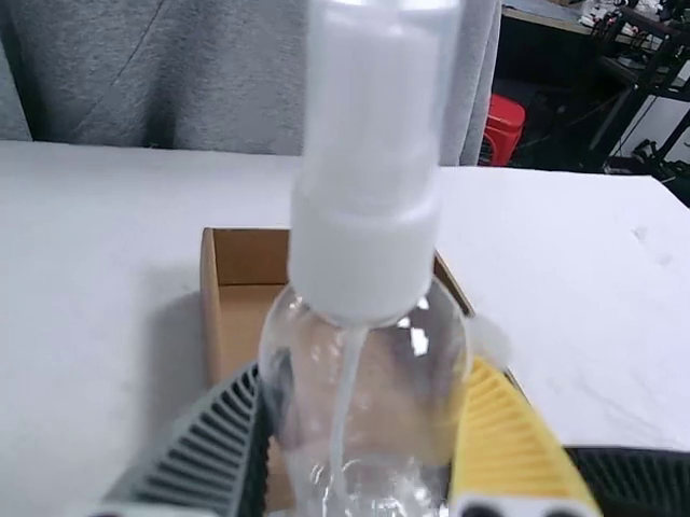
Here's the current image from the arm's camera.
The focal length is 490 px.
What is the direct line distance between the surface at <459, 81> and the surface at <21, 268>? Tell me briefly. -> That's roughly 16.2 in.
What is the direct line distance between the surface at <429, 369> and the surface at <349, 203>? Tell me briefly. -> That's roughly 1.9 in.
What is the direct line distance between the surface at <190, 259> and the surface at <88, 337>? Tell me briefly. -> That's roughly 3.3 in.
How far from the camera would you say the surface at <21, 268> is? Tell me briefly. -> It's about 11.6 in away.
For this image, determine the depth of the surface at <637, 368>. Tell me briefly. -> Roughly 14.3 in.
